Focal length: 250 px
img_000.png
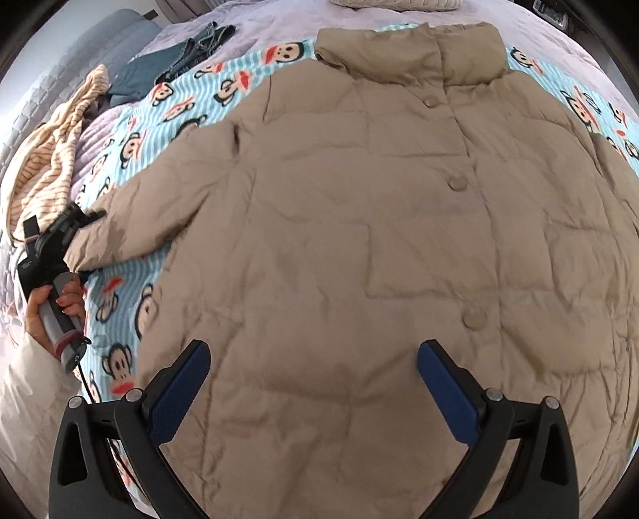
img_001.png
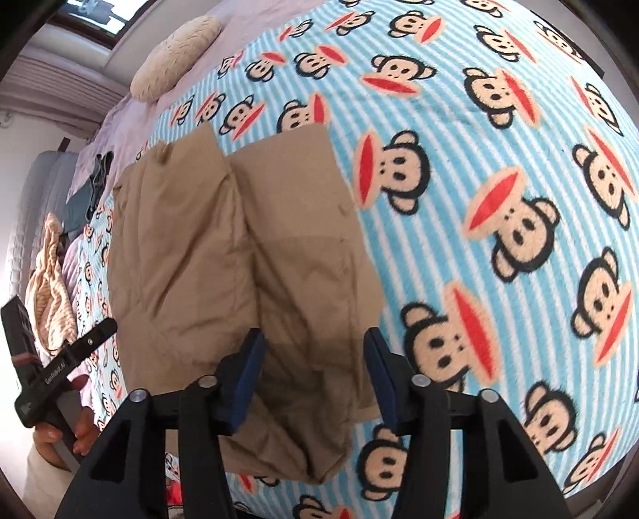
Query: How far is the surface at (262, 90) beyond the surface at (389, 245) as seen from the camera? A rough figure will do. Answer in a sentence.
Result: Subtracting the depth of the surface at (389, 245) from that of the surface at (262, 90) gives 10 centimetres.
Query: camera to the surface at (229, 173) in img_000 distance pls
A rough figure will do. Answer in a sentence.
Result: The surface at (229, 173) in img_000 is at a depth of 19 centimetres.
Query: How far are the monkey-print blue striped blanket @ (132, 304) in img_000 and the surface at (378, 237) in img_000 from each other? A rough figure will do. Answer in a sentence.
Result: The segment joining the monkey-print blue striped blanket @ (132, 304) in img_000 and the surface at (378, 237) in img_000 has a length of 27 centimetres.
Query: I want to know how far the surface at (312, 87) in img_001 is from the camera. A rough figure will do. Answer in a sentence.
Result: The estimated depth of the surface at (312, 87) in img_001 from the camera is 24 centimetres.
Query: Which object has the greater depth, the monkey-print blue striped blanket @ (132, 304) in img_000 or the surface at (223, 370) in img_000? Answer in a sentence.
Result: Out of the monkey-print blue striped blanket @ (132, 304) in img_000 and the surface at (223, 370) in img_000, the one further from the camera is the monkey-print blue striped blanket @ (132, 304) in img_000.
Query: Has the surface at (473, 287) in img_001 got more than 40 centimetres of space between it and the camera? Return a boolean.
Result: False
